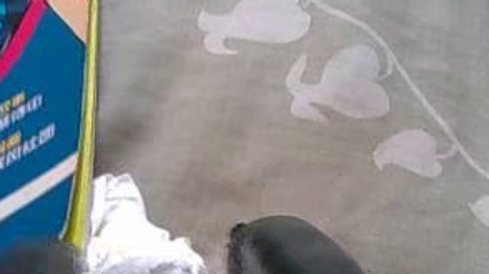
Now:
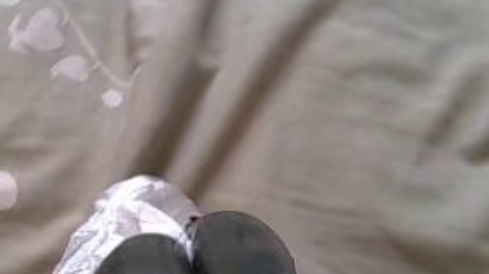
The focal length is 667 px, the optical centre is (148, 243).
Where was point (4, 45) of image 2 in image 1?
[280, 108]
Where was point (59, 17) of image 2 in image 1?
[378, 62]
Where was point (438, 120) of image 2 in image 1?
out of view
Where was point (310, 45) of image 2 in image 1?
out of view
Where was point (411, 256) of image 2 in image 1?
out of view
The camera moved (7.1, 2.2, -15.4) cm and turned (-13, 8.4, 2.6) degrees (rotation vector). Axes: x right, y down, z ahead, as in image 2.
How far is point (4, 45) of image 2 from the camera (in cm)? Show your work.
In image 1: (280, 108)
Lens distortion: small
Without the rotation = (280, 108) rotated by (13, -8.4, -2.6) degrees = (176, -60)
Shift in x = 176 - 4 = 172 px
Pixels from centre = 176 - 148 = 28 px
Depth = (focal length * move right - pixels from centre * move ahead) / shift = (667 * 7.1 - 28 * (-15.4)) / 172 = (4735.7 - (-431.2)) / 172 = 5166.9 / 172 = 30.0 cm
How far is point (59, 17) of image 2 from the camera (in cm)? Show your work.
In image 1: (378, 62)
Lens distortion: small
Without the rotation = (378, 62) rotated by (13, -8.4, -2.6) degrees = (277, -112)
Shift in x = 277 - 59 = 218 px
Pixels from centre = 277 - 148 = 129 px
Depth = (focal length * move right - pixels from centre * move ahead) / shift = (667 * 7.1 - 129 * (-15.4)) / 218 = (4735.7 - (-1986.6)) / 218 = 6722.3 / 218 = 30.8 cm
